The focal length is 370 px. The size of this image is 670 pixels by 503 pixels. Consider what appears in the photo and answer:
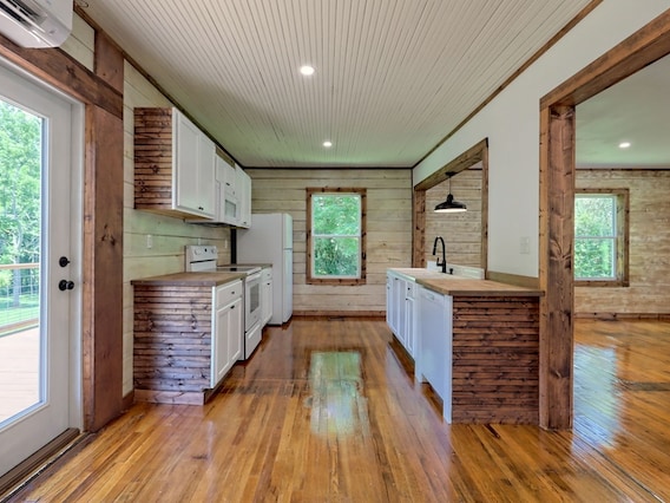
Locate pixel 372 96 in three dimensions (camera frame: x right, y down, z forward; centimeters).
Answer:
(34, -142, 335)

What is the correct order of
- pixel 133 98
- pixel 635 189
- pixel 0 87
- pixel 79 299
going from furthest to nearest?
pixel 635 189 > pixel 133 98 > pixel 79 299 > pixel 0 87

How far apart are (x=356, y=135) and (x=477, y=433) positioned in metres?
3.43

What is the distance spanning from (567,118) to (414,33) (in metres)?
1.16

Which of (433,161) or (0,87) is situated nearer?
(0,87)

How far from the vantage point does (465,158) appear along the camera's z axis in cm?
397

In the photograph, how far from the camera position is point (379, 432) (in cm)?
234

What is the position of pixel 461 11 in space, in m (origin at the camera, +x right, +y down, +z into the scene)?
(0.73, -1.39, 2.13)

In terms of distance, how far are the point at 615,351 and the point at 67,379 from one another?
17.5 ft

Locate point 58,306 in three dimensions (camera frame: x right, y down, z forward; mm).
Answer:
(-1645, 326, 2154)

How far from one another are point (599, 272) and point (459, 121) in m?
4.43

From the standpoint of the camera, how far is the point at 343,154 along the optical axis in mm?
5424

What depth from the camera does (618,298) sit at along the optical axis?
6.29m

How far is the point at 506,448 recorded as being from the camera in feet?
7.17

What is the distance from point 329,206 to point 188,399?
13.7 ft

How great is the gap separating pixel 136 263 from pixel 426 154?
411 cm

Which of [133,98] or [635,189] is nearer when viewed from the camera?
[133,98]

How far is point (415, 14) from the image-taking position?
216 centimetres

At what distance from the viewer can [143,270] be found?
287cm

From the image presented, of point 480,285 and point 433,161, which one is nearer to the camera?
point 480,285

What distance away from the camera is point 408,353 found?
13.0 feet

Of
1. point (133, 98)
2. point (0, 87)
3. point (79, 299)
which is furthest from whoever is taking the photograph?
point (133, 98)

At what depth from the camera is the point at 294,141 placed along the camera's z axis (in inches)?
187
